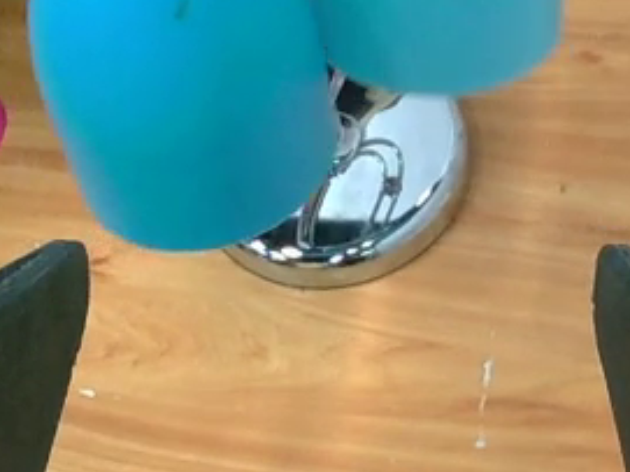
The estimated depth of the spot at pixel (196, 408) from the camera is 44 centimetres.
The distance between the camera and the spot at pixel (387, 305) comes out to 44 centimetres.
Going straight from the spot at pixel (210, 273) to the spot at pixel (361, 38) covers 23 centimetres.
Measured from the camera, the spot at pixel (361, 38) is 26 centimetres away.
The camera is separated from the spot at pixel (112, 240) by 50 centimetres.
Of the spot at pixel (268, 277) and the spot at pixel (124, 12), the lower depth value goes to the spot at pixel (124, 12).
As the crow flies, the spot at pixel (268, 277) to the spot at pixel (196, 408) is 7 centimetres.
